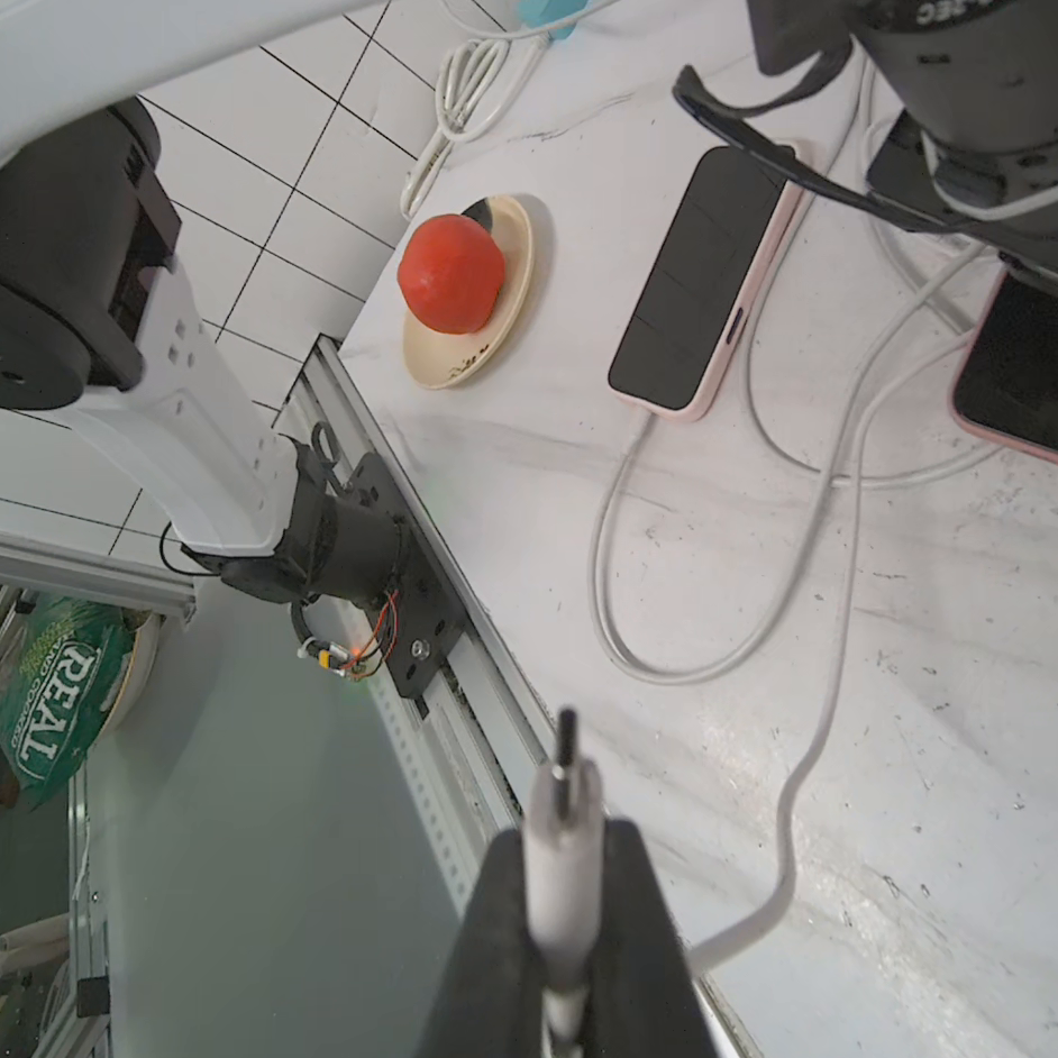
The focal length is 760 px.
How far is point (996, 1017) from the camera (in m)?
0.241
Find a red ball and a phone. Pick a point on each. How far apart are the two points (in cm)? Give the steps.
Red ball: pixel (454, 257), depth ≈ 53.8 cm
Phone: pixel (739, 206), depth ≈ 42.2 cm
Gap in the image plane ≈ 17.6 cm
Depth gap = 53.8 - 42.2 = 11.6 cm
Total distance = sqrt(gap in the image plane^2 + depth gap^2) = sqrt(17.6^2 + 11.6^2) = 21.1 cm
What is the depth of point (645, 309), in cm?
44.7
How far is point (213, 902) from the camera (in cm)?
58.6
